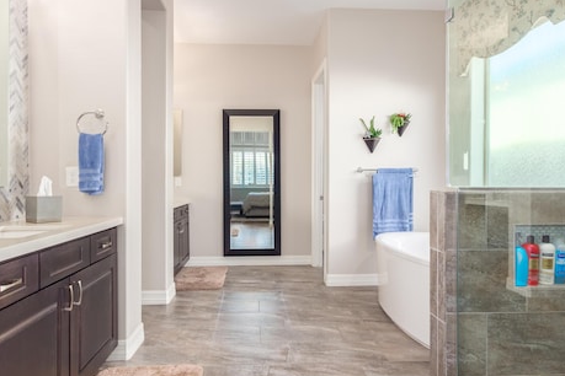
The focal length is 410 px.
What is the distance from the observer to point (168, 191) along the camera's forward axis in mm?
3581

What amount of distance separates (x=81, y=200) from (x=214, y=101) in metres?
3.08

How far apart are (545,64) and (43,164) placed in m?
2.72

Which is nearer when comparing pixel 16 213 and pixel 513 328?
pixel 513 328

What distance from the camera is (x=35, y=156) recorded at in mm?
2407

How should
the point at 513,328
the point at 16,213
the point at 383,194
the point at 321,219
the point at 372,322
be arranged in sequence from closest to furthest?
the point at 513,328 → the point at 16,213 → the point at 372,322 → the point at 383,194 → the point at 321,219

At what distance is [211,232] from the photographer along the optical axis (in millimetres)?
5237

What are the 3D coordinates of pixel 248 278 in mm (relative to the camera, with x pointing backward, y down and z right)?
(-4542, 1004, -385)

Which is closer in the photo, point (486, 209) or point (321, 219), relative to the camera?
point (486, 209)

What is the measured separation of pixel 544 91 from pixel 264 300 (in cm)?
273

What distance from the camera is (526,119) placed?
190 cm

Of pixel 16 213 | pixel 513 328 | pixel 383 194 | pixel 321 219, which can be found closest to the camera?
pixel 513 328

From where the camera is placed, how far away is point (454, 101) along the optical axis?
83.0 inches

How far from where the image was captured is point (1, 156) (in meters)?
2.16

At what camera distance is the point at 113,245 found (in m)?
2.35

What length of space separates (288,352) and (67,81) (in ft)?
7.07

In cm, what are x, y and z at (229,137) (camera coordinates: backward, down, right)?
(-523, -66, -69)

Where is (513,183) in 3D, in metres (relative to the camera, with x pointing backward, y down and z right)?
(-1.88, -0.02, 1.06)

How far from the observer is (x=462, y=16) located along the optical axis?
211 cm

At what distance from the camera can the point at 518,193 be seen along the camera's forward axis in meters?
1.88

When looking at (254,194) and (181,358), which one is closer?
(181,358)

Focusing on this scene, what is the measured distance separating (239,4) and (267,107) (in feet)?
4.83

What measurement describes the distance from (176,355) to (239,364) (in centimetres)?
42
